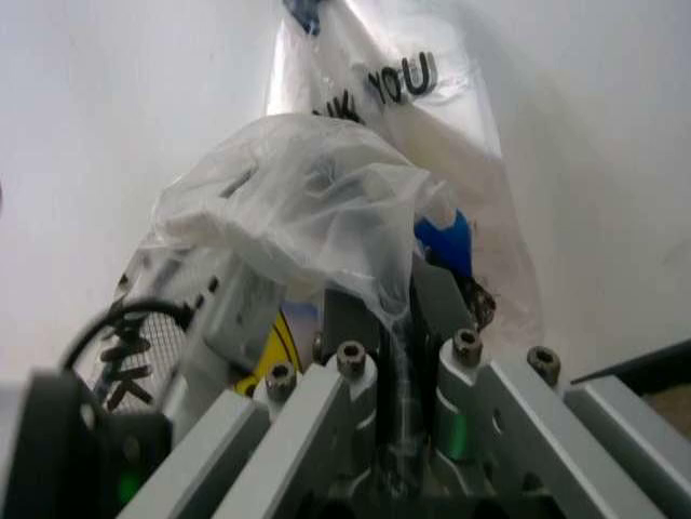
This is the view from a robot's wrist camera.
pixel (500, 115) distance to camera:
15.9 inches
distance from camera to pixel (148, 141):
18.1 inches
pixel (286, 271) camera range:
4.6 inches
